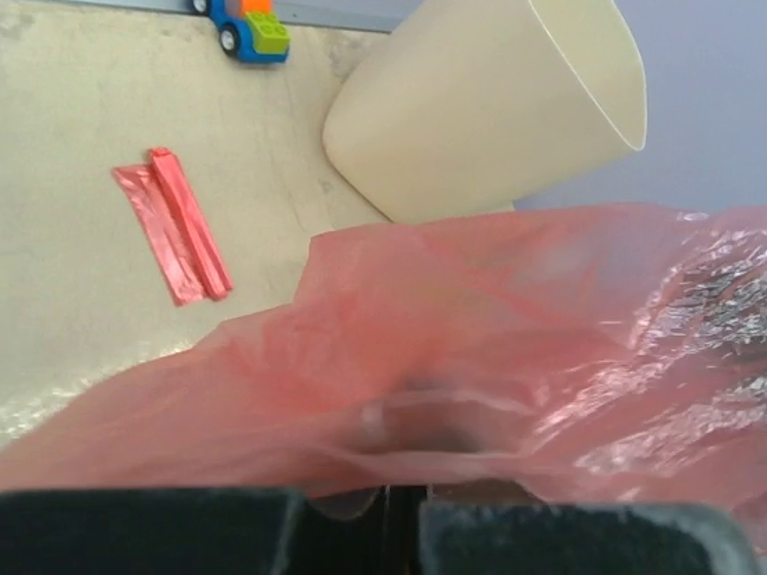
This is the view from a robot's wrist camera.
Does a push to the right in the image carry the small red scrap at pixel <156, 190> away from or toward the red sack at pixel <753, 329>?
=> Toward
Switching this landscape shot to portrait by rotating it 90 degrees to the left, is the small red scrap at pixel <156, 190> below or above the red sack at pixel <753, 329>?
=> Below
A helper must lay a rope straight from the camera to one object. Which requires the shortest rope, the small red scrap at pixel <156, 190> or the red sack at pixel <753, 329>?
=> The red sack
If something moved straight from the lens to each object at the same pace, which trip, to the small red scrap at pixel <156, 190> or the red sack at pixel <753, 329>, would be quicker?
=> The red sack
